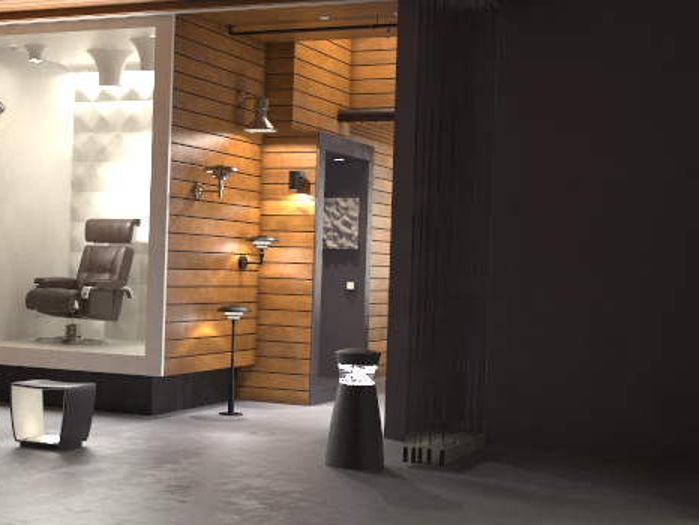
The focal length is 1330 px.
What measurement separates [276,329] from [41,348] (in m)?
2.13

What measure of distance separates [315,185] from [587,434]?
11.4 feet

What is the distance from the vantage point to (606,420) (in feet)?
28.9

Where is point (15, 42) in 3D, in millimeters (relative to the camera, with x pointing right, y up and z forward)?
(-2708, 1791, 10592)

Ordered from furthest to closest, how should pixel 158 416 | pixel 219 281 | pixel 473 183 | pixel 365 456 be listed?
pixel 219 281
pixel 158 416
pixel 473 183
pixel 365 456

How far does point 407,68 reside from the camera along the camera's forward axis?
929 centimetres

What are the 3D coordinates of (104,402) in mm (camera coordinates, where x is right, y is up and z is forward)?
(-1889, -1084, 10112)

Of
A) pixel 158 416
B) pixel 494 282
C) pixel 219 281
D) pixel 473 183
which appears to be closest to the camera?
pixel 473 183

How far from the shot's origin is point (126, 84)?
11750 millimetres

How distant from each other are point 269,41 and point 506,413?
4005 millimetres

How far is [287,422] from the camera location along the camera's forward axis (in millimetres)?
9972

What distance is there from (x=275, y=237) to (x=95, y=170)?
1.86 meters

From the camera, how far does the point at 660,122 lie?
8.72 metres

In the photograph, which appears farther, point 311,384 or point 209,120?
point 311,384

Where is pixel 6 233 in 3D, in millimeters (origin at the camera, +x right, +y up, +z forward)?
(-2890, 248, 10991)

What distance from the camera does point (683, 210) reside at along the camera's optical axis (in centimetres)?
866

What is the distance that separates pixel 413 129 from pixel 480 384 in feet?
6.01

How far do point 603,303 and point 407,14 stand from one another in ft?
7.81

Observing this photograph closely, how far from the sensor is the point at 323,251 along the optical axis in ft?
41.2

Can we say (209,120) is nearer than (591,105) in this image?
No

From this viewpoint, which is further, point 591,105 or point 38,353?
point 38,353

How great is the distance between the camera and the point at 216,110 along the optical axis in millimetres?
10495

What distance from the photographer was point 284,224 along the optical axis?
444 inches
